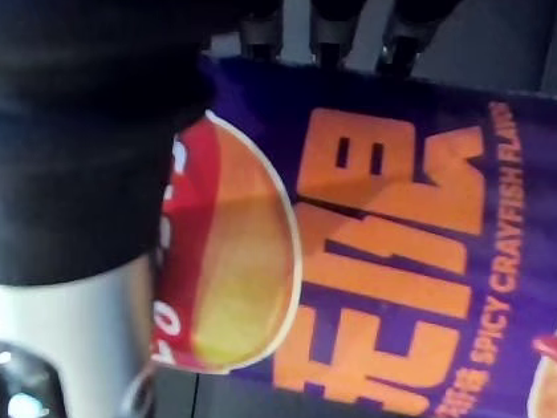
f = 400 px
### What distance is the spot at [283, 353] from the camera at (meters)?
Somewhere near 0.086m.

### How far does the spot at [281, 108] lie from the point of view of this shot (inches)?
3.2in or so.

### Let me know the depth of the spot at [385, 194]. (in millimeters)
Around 79mm.

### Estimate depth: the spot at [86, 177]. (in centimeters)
Looks like 4.9cm.

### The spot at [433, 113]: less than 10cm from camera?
yes

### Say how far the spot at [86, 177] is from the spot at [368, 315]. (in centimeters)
Somewhere around 5.8cm.

